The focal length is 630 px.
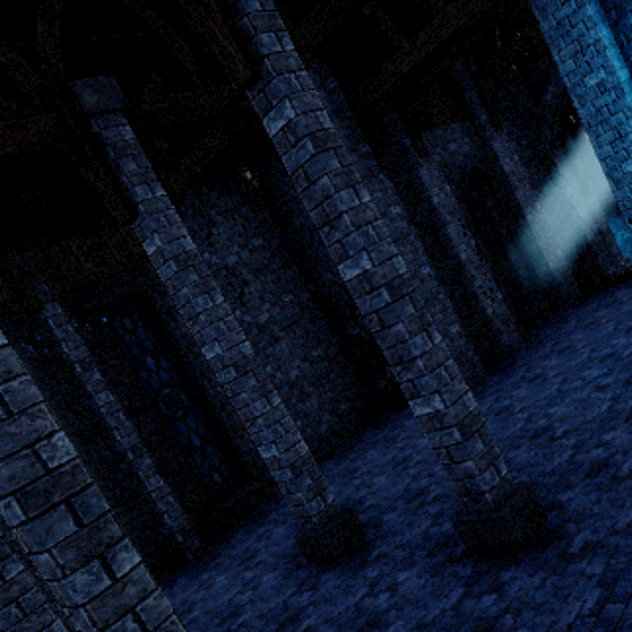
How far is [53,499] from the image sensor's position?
12.4 ft

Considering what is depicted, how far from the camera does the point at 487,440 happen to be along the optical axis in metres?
6.65

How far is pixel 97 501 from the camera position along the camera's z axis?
3.93 meters

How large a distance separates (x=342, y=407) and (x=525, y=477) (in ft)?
26.8

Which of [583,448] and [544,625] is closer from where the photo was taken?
[544,625]

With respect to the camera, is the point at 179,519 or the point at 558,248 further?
the point at 558,248

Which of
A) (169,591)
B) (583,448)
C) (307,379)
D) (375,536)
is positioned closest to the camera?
(583,448)

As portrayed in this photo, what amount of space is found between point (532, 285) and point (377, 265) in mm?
12458

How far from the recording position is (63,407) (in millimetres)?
11975

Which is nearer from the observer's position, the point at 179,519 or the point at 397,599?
the point at 397,599

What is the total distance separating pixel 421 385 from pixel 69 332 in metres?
8.22

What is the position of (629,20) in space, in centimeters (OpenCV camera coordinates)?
(481, -441, 1041)

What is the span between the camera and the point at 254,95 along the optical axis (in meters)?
6.71

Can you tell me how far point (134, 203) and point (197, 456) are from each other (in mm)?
6667

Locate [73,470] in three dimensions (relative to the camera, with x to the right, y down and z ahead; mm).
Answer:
(-1543, 1000, 3911)

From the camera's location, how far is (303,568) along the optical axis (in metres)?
8.95

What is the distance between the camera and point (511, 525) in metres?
6.31

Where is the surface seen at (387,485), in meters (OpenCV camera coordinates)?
(1.27, 3.03, 10.72)

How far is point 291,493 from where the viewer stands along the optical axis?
8.80 m

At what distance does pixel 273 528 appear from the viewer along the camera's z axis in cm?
1163

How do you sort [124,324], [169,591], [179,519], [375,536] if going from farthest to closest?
[124,324]
[179,519]
[169,591]
[375,536]

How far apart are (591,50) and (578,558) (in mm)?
8249

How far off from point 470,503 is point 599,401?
403cm
